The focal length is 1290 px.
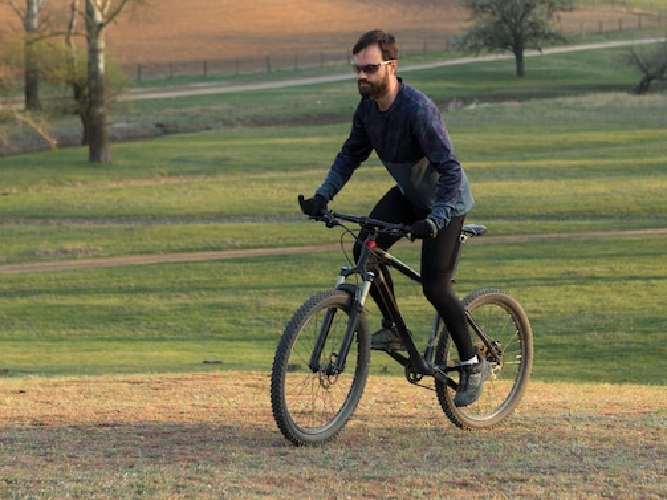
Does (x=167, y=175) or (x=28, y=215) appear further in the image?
(x=167, y=175)

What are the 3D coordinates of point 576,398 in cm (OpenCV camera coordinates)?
(194, 119, 1036)

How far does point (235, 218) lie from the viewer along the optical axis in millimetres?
34241

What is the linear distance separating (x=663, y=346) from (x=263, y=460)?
465 inches

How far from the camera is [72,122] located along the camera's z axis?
65.6 meters

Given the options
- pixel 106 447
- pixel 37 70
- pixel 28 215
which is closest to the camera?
pixel 106 447

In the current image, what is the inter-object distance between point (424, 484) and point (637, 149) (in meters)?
40.0

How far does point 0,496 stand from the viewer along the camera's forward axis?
20.7ft

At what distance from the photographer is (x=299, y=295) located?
23.1 metres

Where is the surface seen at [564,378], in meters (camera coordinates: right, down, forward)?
(2.82, 1.57, 15.80)

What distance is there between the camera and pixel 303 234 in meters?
30.7

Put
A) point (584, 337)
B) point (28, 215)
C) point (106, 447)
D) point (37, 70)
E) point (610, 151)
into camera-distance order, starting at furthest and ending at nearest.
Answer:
point (37, 70) → point (610, 151) → point (28, 215) → point (584, 337) → point (106, 447)

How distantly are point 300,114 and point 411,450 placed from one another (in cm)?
5807

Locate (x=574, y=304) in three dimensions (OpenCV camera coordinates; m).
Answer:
(3.92, 0.88, 21.02)

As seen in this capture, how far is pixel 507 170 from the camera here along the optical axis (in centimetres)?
4161

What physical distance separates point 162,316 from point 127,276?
3.96 meters

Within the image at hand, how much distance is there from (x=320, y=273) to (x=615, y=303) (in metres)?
6.39

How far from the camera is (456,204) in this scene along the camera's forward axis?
7.70 m

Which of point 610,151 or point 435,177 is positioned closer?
point 435,177

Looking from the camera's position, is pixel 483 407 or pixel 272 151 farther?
pixel 272 151

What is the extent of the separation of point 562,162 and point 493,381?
34.2 metres

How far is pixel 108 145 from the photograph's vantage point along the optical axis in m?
47.5

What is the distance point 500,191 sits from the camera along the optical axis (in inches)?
1427
